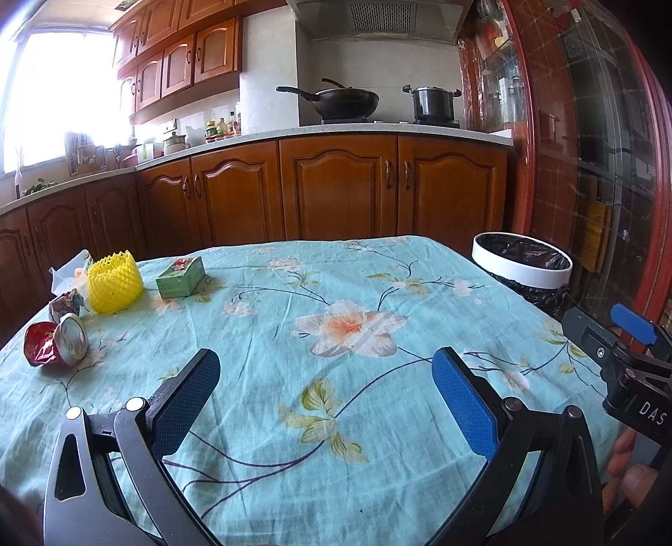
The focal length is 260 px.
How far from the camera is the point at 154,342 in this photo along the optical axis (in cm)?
23.0

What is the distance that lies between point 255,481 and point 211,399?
3.05 inches

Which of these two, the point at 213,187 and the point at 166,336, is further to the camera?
the point at 213,187

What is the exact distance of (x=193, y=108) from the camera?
1.421 m

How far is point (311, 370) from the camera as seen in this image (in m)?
0.199

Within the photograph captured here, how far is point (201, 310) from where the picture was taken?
0.293 m

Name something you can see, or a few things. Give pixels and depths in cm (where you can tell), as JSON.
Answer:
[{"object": "yellow foam net", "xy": [114, 280]}, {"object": "crushed red can", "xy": [57, 344]}, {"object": "crumpled wrapper", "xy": [67, 304]}, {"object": "wok", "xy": [345, 103], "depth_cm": 97.0}, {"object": "light blue floral cloth", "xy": [336, 294], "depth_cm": 32.0}, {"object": "pot", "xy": [432, 103], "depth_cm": 90.8}]

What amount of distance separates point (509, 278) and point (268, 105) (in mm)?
1331

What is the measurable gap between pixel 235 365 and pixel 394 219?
0.884m

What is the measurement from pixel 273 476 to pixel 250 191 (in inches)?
42.34

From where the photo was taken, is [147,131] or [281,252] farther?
[147,131]

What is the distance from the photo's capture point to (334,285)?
1.121 feet

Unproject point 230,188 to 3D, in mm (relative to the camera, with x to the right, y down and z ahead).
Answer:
(-410, -386, 1048)

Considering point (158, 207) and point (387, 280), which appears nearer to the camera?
point (387, 280)

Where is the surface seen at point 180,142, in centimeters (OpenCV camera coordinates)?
(-98.9, -92.6, 143.0)

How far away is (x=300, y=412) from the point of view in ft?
0.530

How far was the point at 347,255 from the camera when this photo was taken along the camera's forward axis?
1.453 ft

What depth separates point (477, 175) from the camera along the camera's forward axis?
813 mm
